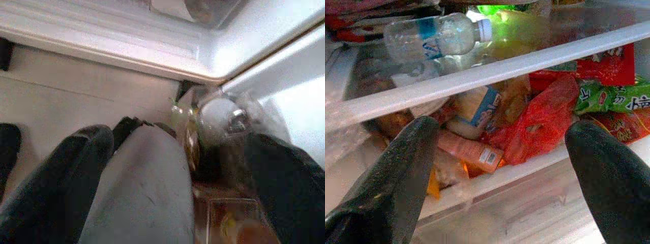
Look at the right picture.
- est. length of the red plastic bag at [538, 122]: 173 millimetres
- the red plastic bag at [538, 122]_width: 86 millimetres
